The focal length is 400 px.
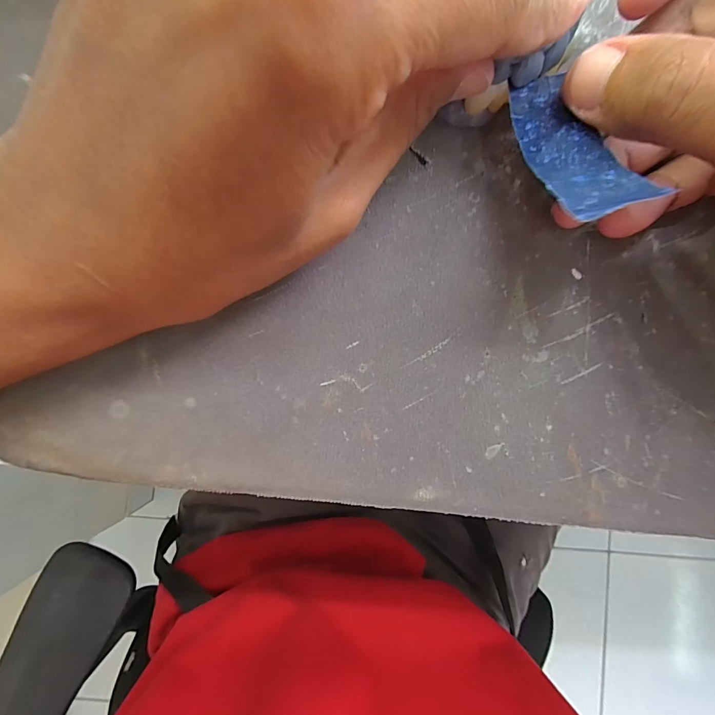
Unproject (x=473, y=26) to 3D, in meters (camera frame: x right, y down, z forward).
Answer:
(0.021, -0.061, 0.073)

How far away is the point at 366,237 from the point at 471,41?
62 millimetres

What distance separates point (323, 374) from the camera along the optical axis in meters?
0.13

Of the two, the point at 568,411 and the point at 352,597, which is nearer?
the point at 568,411

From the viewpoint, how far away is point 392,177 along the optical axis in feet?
0.43

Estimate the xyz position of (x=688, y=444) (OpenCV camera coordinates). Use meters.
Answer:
(0.110, 0.029, 0.132)

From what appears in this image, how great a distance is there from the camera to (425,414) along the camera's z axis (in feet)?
0.43

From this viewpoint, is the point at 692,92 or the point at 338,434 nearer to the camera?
the point at 692,92

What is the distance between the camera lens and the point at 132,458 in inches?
4.94

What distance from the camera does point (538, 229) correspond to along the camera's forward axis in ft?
0.43

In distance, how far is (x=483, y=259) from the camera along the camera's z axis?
0.433 feet

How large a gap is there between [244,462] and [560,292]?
0.12m

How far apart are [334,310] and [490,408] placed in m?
0.06

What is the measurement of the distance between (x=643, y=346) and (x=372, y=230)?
0.323 feet

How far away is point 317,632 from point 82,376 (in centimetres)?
25.0

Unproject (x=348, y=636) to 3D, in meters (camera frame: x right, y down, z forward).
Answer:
(-0.007, 0.203, 0.287)

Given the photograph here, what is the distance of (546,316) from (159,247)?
0.379 ft

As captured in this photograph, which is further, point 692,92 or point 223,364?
point 223,364

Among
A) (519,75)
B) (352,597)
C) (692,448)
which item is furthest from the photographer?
(352,597)

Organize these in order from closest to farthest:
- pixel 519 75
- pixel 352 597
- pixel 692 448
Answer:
pixel 519 75 < pixel 692 448 < pixel 352 597

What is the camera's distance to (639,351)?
0.432 ft

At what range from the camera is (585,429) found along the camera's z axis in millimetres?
132

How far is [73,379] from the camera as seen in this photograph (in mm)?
125
